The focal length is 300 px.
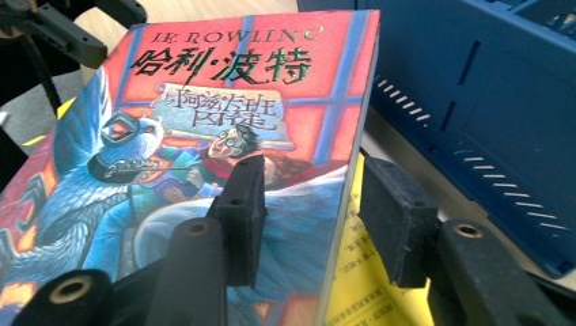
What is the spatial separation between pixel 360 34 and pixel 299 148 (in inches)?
2.94

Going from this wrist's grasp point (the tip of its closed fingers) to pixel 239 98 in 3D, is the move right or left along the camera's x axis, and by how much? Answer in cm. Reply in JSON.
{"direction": "left", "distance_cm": 3.1}

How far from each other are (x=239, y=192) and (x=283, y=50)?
0.10 m

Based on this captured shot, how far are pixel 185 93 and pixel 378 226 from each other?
11.7 centimetres

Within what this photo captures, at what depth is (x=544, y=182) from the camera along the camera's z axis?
0.13 metres

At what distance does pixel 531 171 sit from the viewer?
0.425ft

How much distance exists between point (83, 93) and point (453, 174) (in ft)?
0.73

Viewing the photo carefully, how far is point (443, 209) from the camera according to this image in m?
0.17

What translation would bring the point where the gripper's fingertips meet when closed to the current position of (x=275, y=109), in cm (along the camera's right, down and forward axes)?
(-1.4, -2.9, 1.0)

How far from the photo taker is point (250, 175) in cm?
8.2

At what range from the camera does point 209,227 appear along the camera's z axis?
2.54 inches

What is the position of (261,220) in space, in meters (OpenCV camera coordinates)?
(-0.007, 0.017, 0.085)

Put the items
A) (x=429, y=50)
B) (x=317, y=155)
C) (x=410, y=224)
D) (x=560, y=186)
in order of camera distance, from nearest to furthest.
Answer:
(x=410, y=224)
(x=317, y=155)
(x=560, y=186)
(x=429, y=50)

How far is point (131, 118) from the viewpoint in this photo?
149 millimetres

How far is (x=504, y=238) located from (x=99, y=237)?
0.19 meters

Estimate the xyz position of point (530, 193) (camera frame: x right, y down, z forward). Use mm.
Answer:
(113, 14, 136)

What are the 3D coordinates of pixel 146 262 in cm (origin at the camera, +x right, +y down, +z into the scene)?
(-4.4, 3.1, 9.1)

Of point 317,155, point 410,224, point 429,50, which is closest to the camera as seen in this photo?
point 410,224

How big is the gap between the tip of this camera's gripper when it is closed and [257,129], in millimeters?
29

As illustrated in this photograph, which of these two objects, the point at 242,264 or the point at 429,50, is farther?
the point at 429,50

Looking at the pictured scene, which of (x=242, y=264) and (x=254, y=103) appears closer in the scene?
(x=242, y=264)

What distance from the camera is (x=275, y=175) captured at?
0.324 ft

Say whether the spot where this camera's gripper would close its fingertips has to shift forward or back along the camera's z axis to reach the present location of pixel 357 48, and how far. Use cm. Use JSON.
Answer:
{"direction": "forward", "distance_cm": 2.2}

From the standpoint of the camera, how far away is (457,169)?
172mm

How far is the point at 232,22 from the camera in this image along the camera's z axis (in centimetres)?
17.7

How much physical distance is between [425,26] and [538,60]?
2.06 inches

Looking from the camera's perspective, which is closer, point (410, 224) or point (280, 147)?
point (410, 224)
